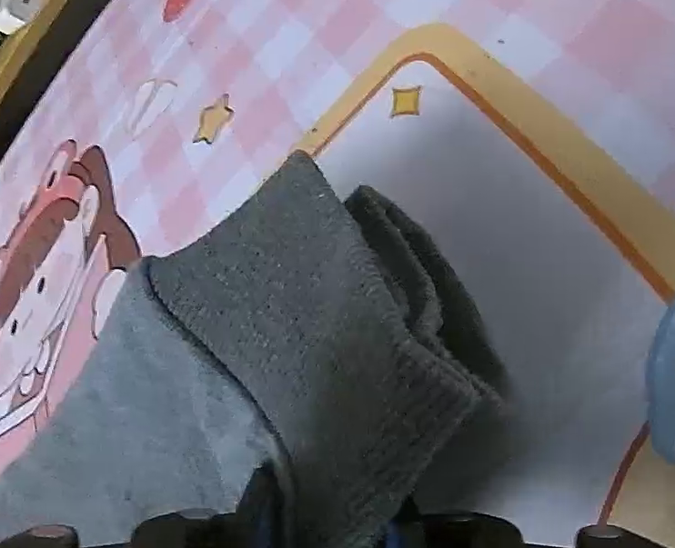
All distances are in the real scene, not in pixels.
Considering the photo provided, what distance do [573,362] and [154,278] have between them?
0.353ft

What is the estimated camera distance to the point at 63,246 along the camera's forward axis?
369 millimetres

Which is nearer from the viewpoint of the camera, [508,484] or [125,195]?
[508,484]

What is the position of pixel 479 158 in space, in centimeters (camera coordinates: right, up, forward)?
(4.0, 3.3, 18.8)

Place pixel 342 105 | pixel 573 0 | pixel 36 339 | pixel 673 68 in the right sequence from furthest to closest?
pixel 36 339 > pixel 342 105 > pixel 573 0 > pixel 673 68

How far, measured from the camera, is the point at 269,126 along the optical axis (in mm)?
265

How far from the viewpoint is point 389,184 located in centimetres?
20.8

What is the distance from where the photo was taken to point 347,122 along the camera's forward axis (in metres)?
0.23

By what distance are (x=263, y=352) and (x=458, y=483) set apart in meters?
0.06

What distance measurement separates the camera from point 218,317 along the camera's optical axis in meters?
0.16

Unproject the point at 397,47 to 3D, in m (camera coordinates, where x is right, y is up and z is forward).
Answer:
(0.021, 0.080, 0.231)

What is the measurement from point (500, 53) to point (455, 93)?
0.02m

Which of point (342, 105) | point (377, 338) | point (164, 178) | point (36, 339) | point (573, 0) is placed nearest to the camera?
point (377, 338)

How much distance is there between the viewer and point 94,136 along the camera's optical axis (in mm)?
396

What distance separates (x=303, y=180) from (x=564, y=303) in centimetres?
6.9

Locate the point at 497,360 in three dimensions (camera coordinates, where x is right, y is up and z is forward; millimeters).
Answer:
(39, -21, 162)

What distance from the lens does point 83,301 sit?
0.33 meters

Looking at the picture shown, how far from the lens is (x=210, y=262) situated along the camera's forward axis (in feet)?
0.55

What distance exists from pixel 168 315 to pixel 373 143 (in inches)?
3.67

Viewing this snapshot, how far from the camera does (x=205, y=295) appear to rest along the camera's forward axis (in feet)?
0.54

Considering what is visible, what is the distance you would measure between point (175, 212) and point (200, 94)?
0.07 metres

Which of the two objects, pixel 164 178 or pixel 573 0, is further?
pixel 164 178

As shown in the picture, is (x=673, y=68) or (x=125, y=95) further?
(x=125, y=95)
